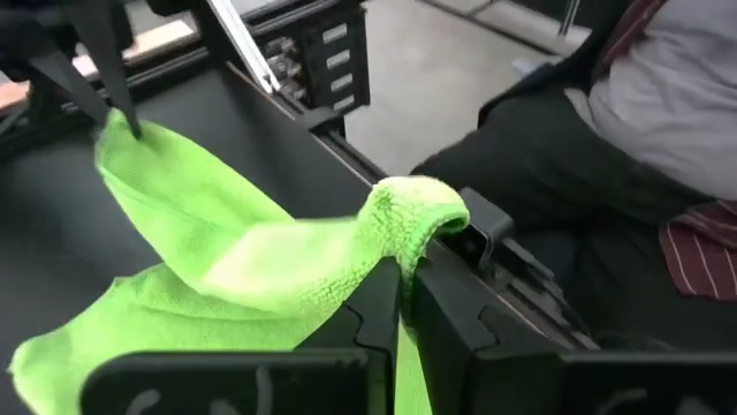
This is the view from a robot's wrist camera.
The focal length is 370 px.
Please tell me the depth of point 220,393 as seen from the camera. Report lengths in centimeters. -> 3.6 cm
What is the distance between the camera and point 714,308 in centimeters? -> 49.1 cm
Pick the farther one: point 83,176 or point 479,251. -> Point 83,176
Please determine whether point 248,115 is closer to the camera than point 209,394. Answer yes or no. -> No
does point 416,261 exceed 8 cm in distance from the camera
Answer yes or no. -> Yes
